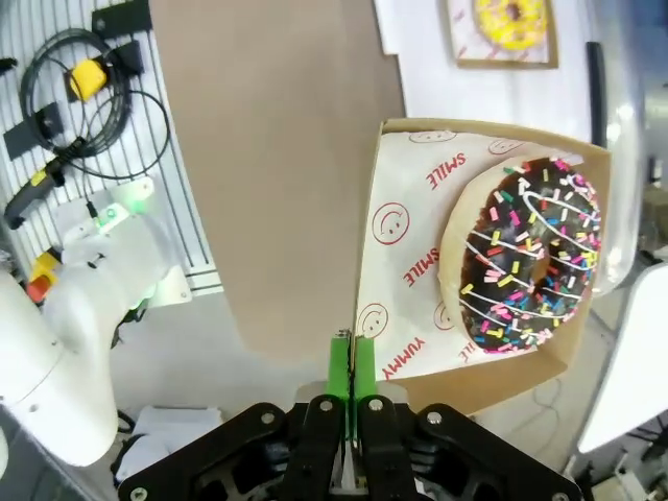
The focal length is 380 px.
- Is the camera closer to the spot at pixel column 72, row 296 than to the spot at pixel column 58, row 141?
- yes
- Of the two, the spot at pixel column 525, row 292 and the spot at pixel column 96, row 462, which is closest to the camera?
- the spot at pixel column 525, row 292
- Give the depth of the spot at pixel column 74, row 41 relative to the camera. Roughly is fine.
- roughly 434 mm
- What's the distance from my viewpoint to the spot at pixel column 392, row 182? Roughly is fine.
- roughly 165 mm
